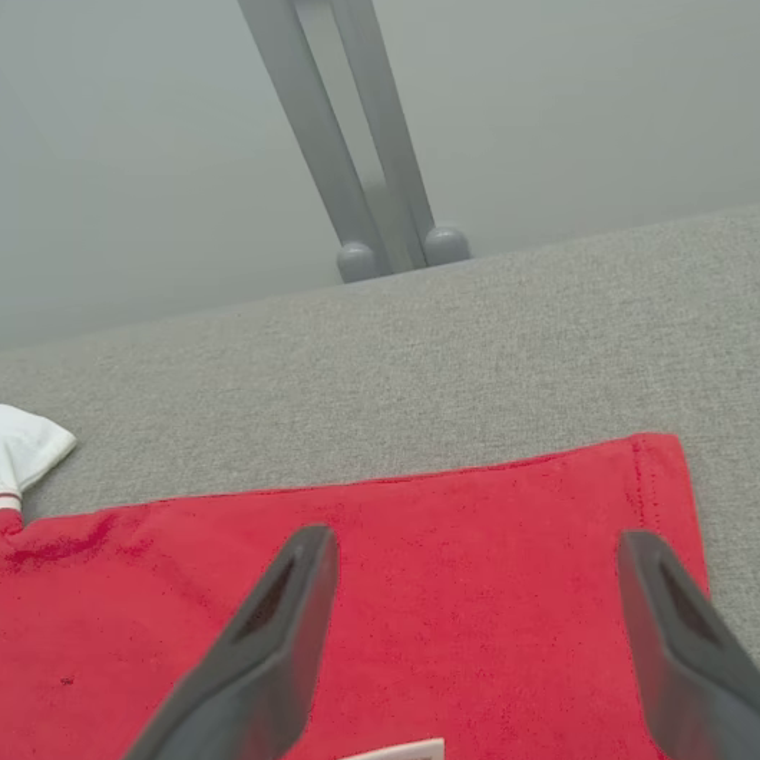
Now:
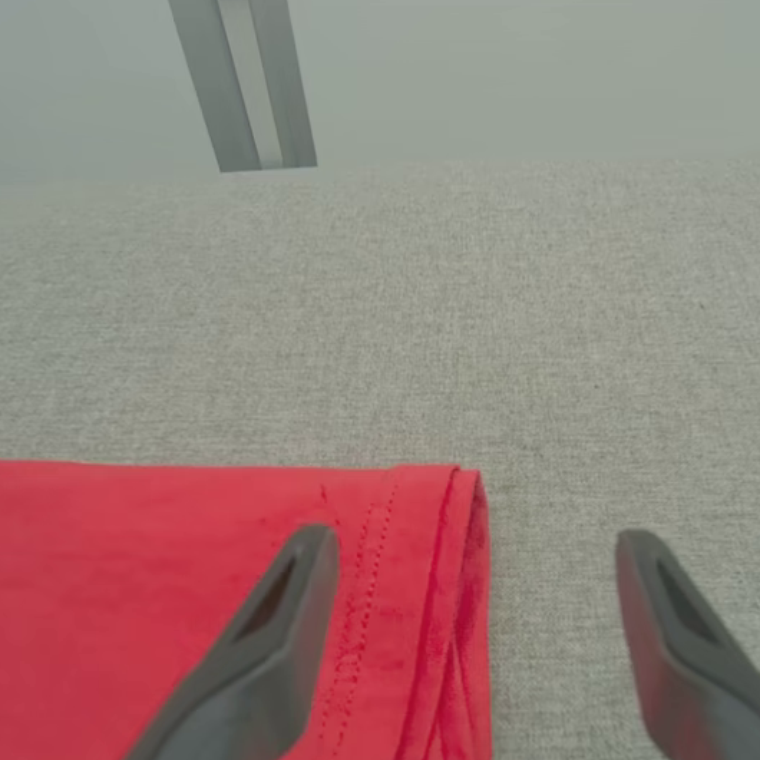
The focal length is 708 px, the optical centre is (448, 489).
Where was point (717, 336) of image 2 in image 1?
out of view
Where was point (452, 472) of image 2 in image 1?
hidden
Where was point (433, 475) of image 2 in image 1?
hidden
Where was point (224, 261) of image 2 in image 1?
[397, 428]
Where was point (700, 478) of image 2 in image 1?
out of view
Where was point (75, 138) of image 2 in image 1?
[199, 230]
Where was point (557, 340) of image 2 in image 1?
out of view
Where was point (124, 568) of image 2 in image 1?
out of view
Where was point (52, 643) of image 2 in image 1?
out of view
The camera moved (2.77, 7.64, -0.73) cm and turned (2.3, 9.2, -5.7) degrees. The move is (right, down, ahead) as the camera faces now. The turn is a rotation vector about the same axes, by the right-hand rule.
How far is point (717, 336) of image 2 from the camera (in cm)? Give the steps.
Same point in image 1: out of view, so can't triangulate
Depth ≈ 24.4 cm
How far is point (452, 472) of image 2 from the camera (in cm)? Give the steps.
Same point in image 1: hidden, so can't triangulate
Depth ≈ 18.1 cm
